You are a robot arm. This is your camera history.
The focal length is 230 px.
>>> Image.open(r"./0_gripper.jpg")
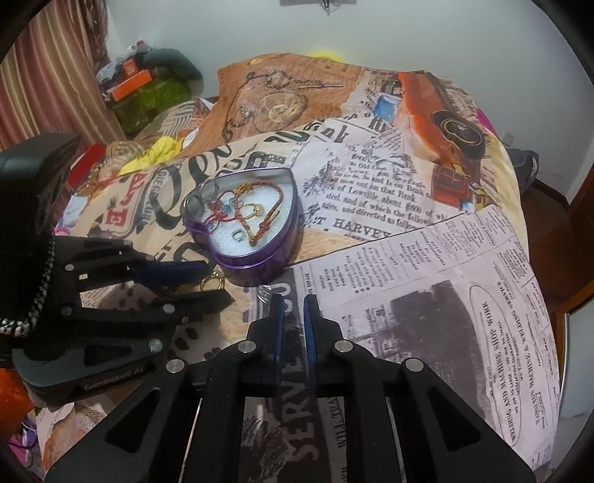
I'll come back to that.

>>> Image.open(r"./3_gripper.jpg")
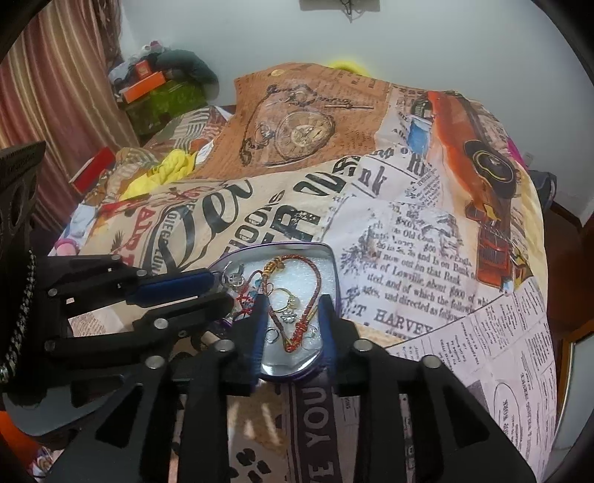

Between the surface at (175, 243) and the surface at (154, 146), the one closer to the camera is the surface at (175, 243).
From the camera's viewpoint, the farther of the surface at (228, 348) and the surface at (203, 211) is the surface at (203, 211).
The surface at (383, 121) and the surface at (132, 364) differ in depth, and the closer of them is the surface at (132, 364).
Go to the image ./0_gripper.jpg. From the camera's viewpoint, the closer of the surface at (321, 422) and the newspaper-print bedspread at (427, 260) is the surface at (321, 422).
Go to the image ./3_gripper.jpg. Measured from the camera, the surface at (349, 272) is 18.1 centimetres away.
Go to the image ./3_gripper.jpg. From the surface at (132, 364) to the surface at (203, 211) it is 21.1 centimetres.
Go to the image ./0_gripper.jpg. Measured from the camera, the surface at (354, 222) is 18.5 centimetres away.
